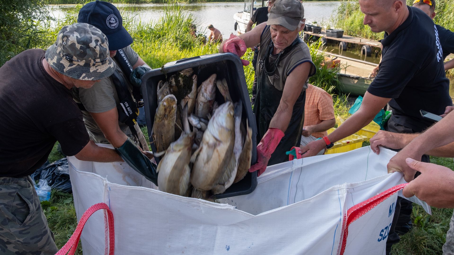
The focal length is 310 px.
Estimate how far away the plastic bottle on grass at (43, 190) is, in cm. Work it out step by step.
Endpoints: (39, 179), (48, 200)
Real size ≈ 21.6 cm
Size in the image = sqrt((48 - 39)^2 + (200 - 179)^2) = 23 px
Depth = focal length * real size / size in the image = 310 * 21.6 / 23 = 291.1 cm
